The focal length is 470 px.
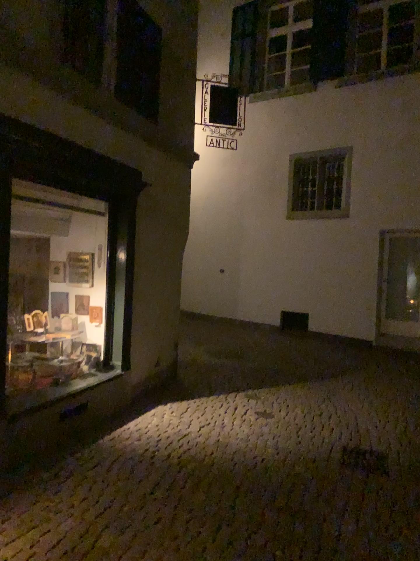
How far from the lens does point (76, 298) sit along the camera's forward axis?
485 cm

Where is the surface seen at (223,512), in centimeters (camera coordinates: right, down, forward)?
(9, 151, 296)

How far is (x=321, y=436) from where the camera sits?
439cm

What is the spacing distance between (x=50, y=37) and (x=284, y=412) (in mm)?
4060

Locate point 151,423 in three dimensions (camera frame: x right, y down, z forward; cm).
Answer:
(-54, 138, 436)

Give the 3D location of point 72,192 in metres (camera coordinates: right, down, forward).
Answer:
(-1.22, -0.73, 4.16)

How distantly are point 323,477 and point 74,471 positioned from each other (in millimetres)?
1862

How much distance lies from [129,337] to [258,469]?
2008 mm

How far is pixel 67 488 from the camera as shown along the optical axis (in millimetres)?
3102

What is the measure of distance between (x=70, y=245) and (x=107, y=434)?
1.93 m

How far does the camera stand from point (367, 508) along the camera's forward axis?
316cm

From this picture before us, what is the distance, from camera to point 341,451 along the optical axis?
409cm

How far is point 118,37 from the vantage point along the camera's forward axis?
15.0 feet

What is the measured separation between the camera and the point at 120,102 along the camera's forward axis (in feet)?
15.1

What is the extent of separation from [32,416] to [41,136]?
6.82 feet

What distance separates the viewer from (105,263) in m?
4.76

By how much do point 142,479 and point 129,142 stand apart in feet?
10.4

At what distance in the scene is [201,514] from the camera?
292 centimetres
